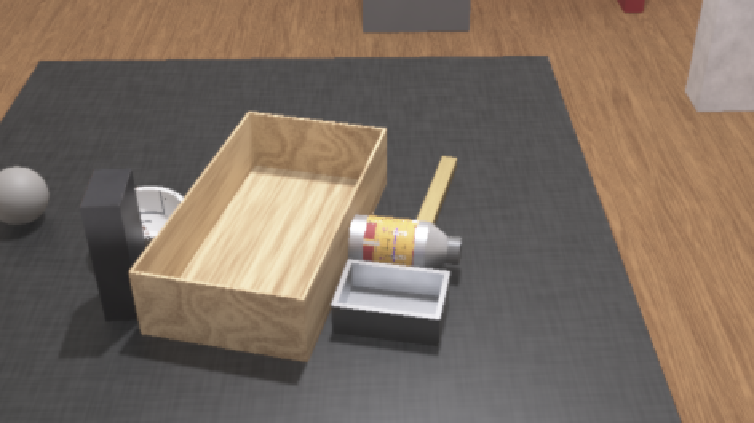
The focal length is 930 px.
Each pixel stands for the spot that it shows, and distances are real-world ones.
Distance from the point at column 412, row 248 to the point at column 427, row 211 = 4.4 inches
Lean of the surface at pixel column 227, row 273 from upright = 90 degrees
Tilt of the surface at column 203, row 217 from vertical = 0 degrees
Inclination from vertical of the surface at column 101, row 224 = 0 degrees
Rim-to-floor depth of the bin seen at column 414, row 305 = 1.2 inches
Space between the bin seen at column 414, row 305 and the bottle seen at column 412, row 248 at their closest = 0.5 inches
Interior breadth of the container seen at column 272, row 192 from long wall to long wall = 6.7 inches
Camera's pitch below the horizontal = 36 degrees
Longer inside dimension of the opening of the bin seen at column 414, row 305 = 3.9 inches
